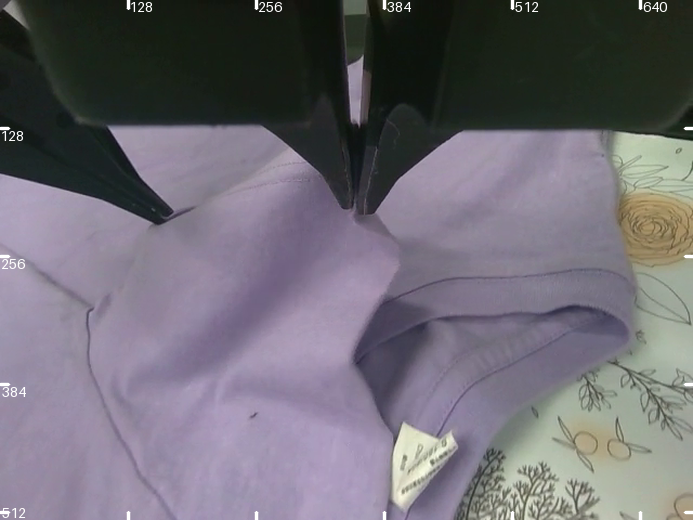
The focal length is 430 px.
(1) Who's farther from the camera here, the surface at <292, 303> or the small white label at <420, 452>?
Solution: the surface at <292, 303>
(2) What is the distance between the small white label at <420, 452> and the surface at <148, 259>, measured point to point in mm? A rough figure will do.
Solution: 182mm
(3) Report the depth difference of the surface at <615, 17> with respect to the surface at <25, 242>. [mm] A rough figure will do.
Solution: -356mm
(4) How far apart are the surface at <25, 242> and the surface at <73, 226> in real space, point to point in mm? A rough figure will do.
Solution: 61mm
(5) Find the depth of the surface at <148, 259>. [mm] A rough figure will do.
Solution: 239mm
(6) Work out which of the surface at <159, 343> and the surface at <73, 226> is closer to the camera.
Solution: the surface at <159, 343>
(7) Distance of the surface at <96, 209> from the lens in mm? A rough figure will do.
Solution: 369mm
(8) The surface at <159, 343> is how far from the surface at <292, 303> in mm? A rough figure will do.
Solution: 77mm
